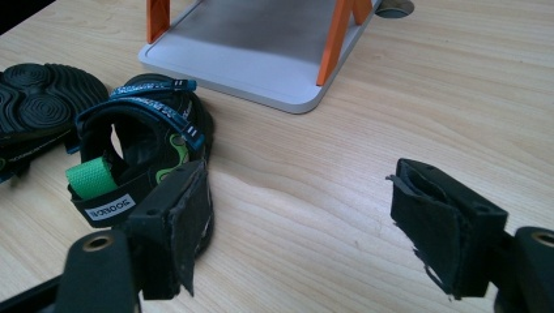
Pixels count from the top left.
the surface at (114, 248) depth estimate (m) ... 0.06
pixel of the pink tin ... not found
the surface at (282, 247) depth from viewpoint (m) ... 0.21
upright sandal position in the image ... (140, 150)
